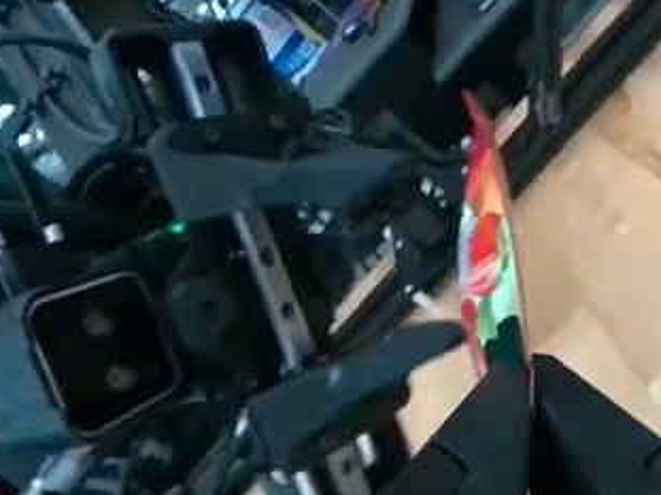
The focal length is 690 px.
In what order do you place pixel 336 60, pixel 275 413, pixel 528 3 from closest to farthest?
1. pixel 275 413
2. pixel 528 3
3. pixel 336 60

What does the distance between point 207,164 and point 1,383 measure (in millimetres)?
90

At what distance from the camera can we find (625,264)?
420 mm

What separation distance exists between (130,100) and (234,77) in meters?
0.045

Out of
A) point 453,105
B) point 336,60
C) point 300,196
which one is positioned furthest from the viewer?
point 336,60

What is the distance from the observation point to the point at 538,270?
1.689ft

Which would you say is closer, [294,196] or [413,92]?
[294,196]

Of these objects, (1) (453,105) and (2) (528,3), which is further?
(1) (453,105)

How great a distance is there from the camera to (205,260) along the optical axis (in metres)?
0.243

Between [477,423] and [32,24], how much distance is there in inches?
16.27

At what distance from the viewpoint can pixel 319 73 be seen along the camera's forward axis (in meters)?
1.147

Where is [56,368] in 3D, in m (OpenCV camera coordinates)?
(-0.079, 0.036, 0.221)

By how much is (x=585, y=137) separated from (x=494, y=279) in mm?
517

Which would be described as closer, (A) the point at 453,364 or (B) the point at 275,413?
(B) the point at 275,413

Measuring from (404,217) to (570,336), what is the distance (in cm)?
25.4

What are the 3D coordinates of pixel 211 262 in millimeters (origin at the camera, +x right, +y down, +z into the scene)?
(-38, 5, 244)

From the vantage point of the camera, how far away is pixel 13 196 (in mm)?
288

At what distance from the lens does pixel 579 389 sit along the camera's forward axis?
8.3cm

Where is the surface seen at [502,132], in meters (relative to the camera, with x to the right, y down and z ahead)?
(0.189, -0.126, 0.737)

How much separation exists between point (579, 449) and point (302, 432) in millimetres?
161

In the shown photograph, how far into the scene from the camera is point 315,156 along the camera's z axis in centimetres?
21.5

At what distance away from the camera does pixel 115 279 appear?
0.244 m

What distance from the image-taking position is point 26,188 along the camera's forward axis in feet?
0.955
